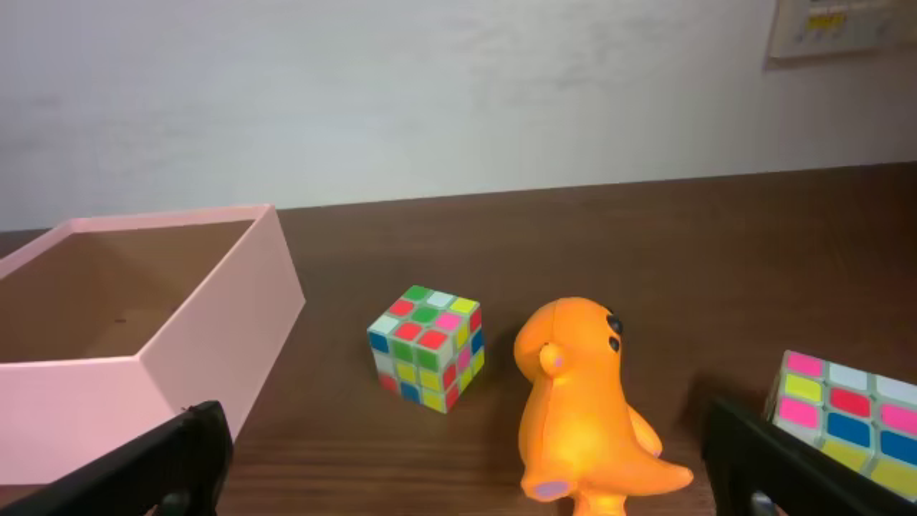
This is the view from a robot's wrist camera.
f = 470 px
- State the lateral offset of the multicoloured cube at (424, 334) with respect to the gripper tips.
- Approximately 20 millimetres to the left.
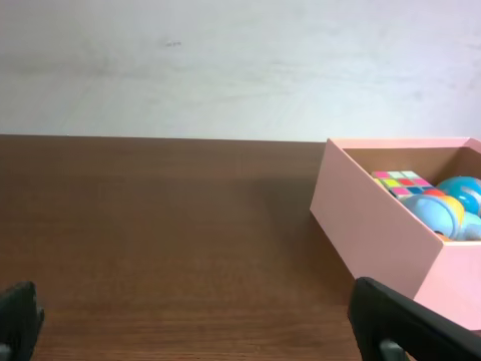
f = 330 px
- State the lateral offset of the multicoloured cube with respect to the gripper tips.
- Approximately 240 millimetres to the right.
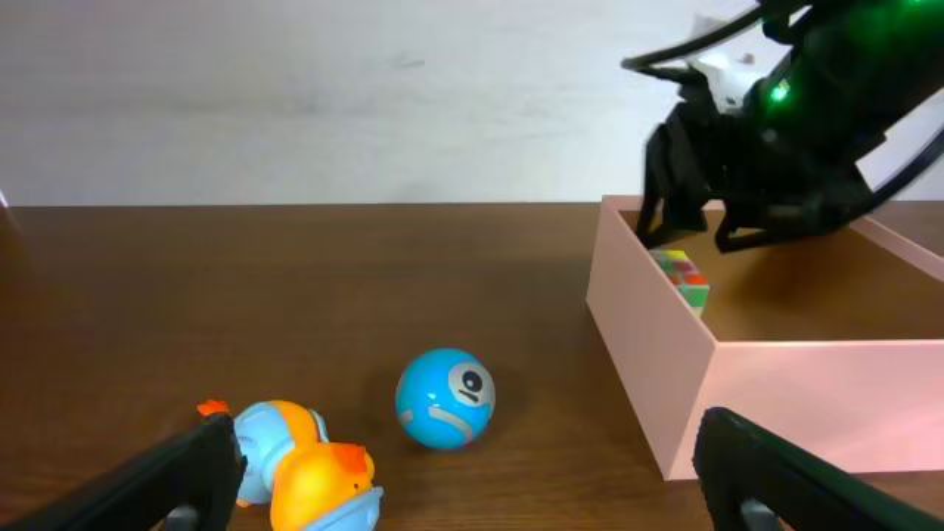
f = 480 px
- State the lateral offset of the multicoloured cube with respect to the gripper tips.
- Approximately 161 millimetres to the right.
